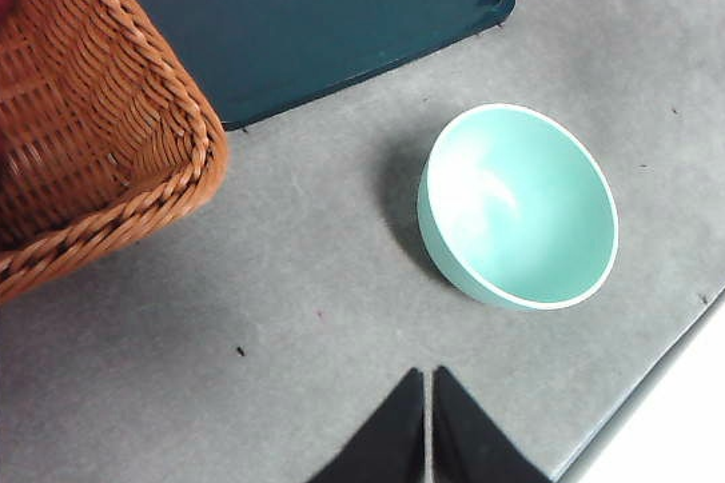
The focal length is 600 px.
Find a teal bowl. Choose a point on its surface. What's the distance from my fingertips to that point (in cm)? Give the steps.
Where the fingertips would meet: pixel (434, 385), depth ≈ 12.3 cm
Teal bowl: pixel (518, 204), depth ≈ 39.5 cm
Forward = object depth - fingertip depth = 39.5 - 12.3 = 27.2 cm
Right of the fingertips ≈ 5.7 cm
Down from the fingertips ≈ -5.2 cm
Distance = sqrt(forward^2 + right^2 + down^2) = sqrt(27.2^2 + 5.7^2 + (-5.2)^2) = 28.3 cm
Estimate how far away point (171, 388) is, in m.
0.28
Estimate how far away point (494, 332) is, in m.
0.36
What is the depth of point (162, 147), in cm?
27.0
